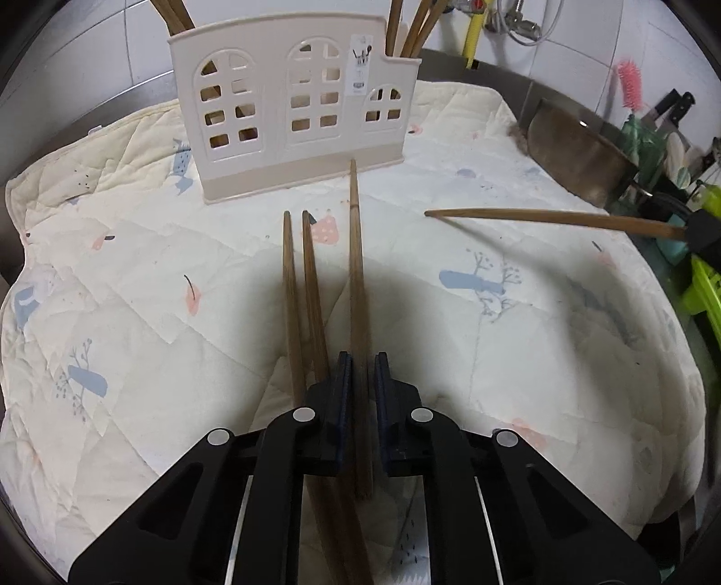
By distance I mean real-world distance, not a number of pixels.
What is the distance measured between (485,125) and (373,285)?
1.229 ft

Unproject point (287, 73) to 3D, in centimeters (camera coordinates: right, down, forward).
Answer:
(-5.0, -14.5, 13.8)

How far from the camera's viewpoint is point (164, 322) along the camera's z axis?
131mm

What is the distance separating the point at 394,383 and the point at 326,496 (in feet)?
0.190

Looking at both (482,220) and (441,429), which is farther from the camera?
(482,220)

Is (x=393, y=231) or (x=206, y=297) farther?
(x=393, y=231)

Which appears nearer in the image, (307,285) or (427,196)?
(307,285)

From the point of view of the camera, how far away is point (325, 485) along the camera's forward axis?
0.094 m

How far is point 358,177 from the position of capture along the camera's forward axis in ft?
0.739

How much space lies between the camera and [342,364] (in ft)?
0.355

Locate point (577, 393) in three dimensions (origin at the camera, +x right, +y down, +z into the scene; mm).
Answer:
(128, 62, 120)

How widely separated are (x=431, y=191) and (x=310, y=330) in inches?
6.36

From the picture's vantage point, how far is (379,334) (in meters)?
0.139

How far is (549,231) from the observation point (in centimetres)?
20.8

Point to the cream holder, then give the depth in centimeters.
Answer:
(293, 104), 15.9 centimeters

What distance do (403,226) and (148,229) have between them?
20.7cm

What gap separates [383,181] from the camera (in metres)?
0.225

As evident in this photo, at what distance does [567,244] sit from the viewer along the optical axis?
201 millimetres
